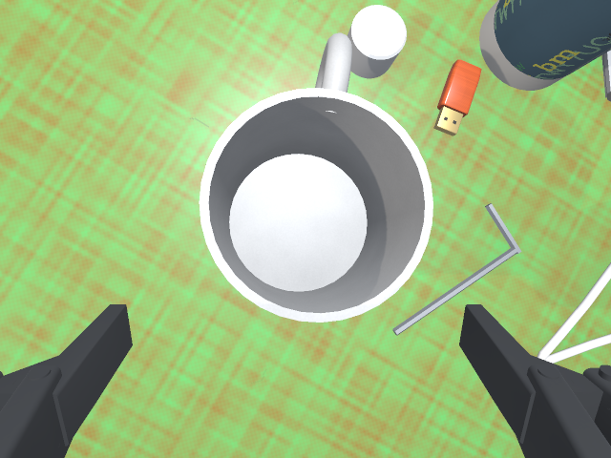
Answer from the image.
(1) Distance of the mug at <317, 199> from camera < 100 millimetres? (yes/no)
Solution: No
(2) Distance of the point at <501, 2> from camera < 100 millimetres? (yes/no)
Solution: No
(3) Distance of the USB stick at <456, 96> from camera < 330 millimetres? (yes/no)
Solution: Yes
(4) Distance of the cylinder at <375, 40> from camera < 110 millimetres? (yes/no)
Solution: No
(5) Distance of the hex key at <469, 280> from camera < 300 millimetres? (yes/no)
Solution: Yes
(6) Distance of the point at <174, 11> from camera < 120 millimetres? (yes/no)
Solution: No
